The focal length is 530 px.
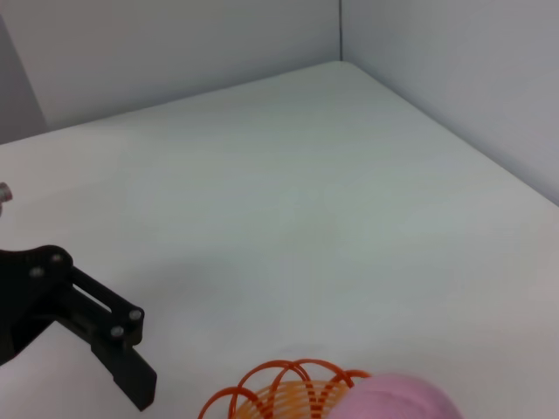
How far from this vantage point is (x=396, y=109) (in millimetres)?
590

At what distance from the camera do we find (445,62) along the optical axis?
0.523 meters

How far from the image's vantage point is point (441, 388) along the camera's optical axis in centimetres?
31.5

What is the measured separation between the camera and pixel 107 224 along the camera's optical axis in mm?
475

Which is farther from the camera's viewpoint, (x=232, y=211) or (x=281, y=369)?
(x=232, y=211)

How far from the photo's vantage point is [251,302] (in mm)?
384

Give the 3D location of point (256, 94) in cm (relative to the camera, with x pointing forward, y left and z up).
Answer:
(65.6, 3.6, 14.4)

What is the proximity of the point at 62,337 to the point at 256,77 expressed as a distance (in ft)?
1.415

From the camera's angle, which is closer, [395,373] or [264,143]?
[395,373]

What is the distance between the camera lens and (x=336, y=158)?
524 millimetres

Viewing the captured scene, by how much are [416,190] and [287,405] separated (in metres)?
0.235

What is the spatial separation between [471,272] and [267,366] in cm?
16.3

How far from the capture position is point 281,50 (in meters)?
0.687

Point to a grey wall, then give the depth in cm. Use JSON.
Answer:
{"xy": [437, 78], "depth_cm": 54.3}

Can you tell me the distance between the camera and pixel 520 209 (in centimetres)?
43.6

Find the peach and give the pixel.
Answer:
(393, 400)

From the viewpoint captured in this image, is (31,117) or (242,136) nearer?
(242,136)

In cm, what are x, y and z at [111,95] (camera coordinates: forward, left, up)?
(64.6, 21.1, 14.0)

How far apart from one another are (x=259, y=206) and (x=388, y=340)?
180mm
